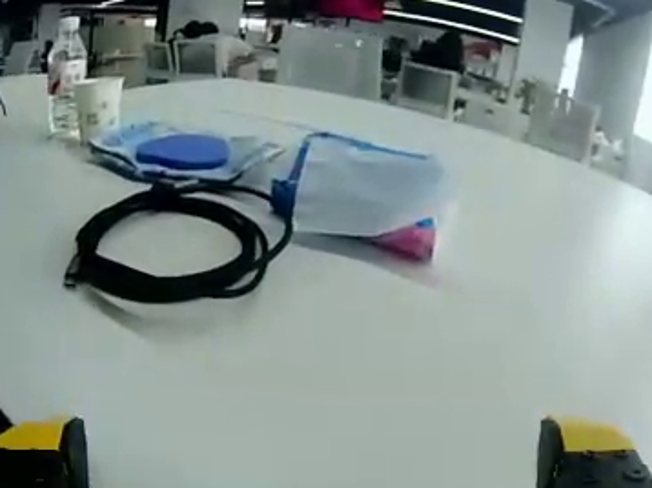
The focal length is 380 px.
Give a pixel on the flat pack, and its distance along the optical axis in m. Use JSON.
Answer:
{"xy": [175, 150], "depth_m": 0.381}

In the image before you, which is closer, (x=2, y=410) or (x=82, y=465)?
(x=82, y=465)

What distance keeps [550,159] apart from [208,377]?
1025 mm

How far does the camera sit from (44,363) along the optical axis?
13.9cm

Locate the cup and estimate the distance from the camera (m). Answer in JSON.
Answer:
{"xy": [97, 104], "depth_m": 0.399}

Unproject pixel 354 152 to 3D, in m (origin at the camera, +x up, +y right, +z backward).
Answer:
(0.075, 0.024, -0.310)

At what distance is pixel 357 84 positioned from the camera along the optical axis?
1624mm

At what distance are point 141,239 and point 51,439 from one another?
0.629 ft

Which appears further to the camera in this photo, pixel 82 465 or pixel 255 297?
pixel 255 297

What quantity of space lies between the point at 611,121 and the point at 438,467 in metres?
5.580

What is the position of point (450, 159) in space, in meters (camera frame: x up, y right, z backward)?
(0.139, 0.206, -0.604)

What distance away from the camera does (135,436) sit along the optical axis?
4.81 inches

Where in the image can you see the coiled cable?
(172, 244)

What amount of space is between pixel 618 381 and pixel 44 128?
797 mm

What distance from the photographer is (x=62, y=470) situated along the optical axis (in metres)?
0.064

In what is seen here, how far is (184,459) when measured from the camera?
11.9 cm

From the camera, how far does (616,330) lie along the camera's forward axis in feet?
0.759

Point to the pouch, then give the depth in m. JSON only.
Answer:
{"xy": [365, 193], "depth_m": 0.275}

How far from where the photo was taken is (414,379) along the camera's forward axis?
0.175 meters

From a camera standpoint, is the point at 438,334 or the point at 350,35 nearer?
the point at 438,334

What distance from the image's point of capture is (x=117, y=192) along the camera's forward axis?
0.313 meters
